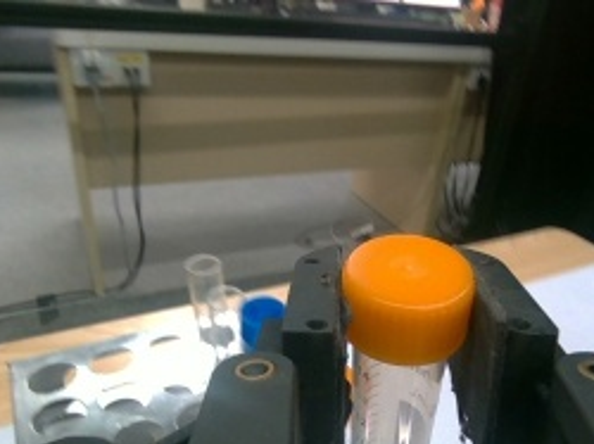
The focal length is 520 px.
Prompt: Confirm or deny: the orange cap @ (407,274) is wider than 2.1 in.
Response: no

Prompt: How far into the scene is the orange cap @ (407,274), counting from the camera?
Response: 9.5 cm

